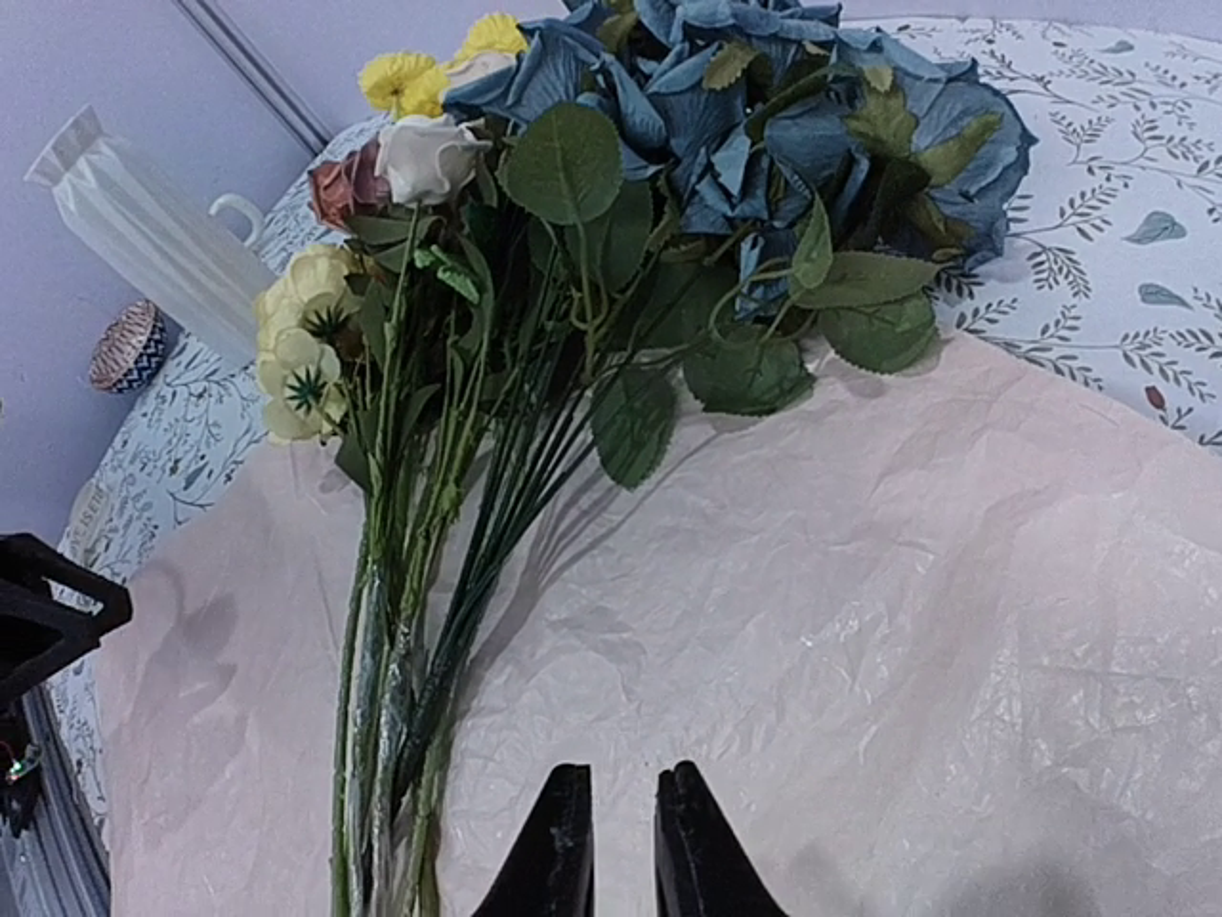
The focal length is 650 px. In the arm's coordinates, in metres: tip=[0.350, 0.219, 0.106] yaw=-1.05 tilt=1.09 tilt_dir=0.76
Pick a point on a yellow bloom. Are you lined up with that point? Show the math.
Yellow bloom: pixel (401, 85)
Spot straight below the gripper: (763, 806)
Offset right in the image ≈ -0.135 m
Offset up in the image ≈ 0.374 m
Image right, in the arm's axes = (cos(yaw), sin(yaw)) = (cos(-1.05), sin(-1.05)) = (0.498, -0.867)
Image up, in the arm's axes = (-sin(yaw), cos(yaw)) = (0.867, 0.498)
Move = offset right × image right + offset up × image up = -0.135 × (0.498, -0.867) + 0.374 × (0.867, 0.498) = (0.257, 0.303) m
Goal = tip + move = (0.350, 0.219) + (0.257, 0.303) = (0.607, 0.522) m
Length of the move = √(0.257² + 0.303²) = 0.397 m
Lined up (within 0.02 m)? 0.397 ≥ 0.02, so no
